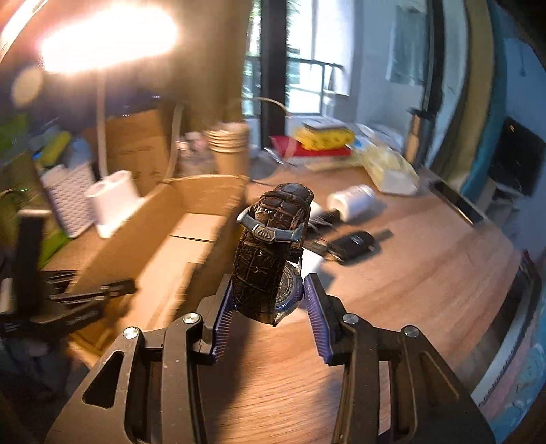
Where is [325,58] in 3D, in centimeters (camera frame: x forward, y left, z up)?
(175.3, -62.9, 183.6)

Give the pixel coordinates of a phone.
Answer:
(457, 202)

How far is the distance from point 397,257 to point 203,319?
0.270m

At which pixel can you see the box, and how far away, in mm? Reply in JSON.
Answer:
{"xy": [191, 191], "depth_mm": 300}

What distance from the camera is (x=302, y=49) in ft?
5.585

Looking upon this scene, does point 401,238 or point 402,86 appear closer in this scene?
point 401,238

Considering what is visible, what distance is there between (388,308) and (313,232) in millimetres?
142

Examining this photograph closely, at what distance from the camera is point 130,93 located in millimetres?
305

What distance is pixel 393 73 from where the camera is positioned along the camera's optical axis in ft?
3.992

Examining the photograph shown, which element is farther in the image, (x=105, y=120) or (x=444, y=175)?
(x=444, y=175)

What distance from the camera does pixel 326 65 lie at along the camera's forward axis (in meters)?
1.761

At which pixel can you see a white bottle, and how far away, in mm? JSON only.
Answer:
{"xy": [355, 202], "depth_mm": 292}

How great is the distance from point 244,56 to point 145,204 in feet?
1.215

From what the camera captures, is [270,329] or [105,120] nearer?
[270,329]

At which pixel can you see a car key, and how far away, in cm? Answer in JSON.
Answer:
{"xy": [355, 243], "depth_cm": 25.5}

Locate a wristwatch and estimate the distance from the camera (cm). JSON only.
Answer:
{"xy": [270, 260], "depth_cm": 9.1}

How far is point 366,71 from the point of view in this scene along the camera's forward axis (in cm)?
163.0

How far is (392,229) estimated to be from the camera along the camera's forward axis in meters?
0.296

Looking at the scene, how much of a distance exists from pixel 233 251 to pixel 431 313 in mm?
256

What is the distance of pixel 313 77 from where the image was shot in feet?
6.200

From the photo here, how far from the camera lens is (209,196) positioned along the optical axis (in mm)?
299

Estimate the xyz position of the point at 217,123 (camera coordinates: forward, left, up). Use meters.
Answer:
(0.449, 0.122, 0.237)
